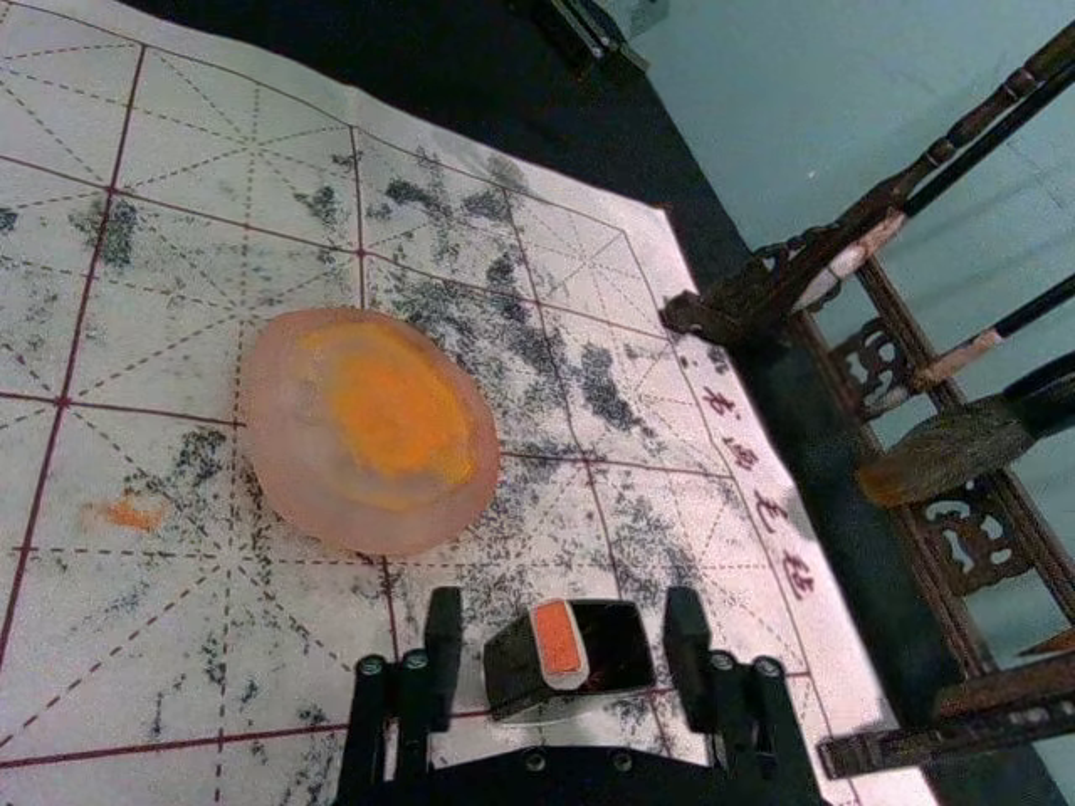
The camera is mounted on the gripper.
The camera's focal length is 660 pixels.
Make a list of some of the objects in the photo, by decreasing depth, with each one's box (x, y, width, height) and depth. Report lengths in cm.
dark wooden brush stand: [662, 24, 413, 753]; 30.2 cm
calligraphy brush: [865, 274, 210, 146]; 29.9 cm
calligraphy brush: [857, 351, 218, 156]; 27.4 cm
black plastic object: [484, 599, 171, 123]; 21.1 cm

